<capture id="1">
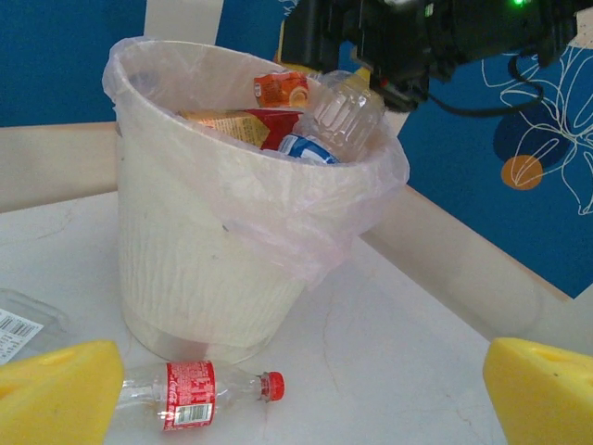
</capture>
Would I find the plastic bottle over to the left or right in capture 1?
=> Left.
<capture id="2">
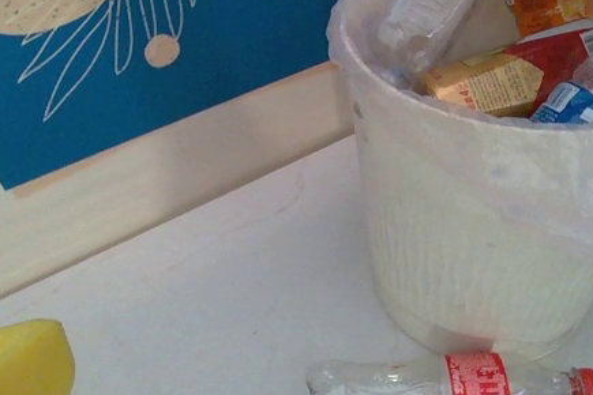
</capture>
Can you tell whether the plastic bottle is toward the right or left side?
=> Right.
